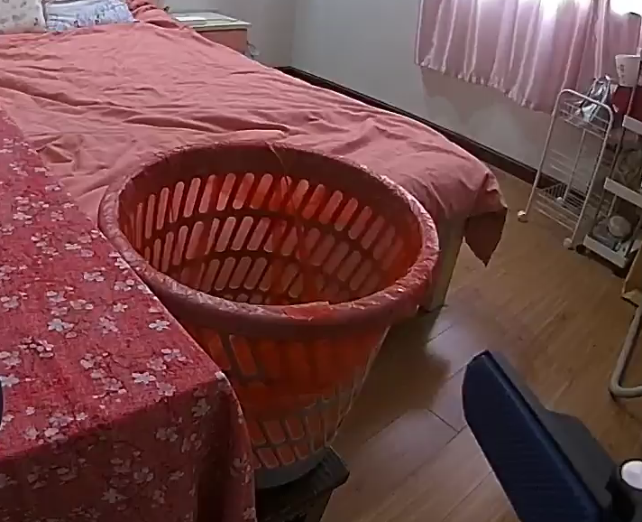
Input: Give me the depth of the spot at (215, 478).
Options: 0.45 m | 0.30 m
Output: 0.30 m
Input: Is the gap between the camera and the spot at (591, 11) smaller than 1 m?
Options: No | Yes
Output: No
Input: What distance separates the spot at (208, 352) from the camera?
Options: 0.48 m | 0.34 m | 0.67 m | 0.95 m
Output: 0.34 m
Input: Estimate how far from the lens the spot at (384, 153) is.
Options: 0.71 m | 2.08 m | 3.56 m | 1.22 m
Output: 1.22 m
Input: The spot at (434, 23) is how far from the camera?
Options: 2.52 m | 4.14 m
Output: 2.52 m
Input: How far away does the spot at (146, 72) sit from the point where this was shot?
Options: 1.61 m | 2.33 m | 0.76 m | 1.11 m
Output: 1.61 m
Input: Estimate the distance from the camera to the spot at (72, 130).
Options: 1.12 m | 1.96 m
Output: 1.12 m
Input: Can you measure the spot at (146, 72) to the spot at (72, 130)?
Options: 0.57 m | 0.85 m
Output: 0.57 m
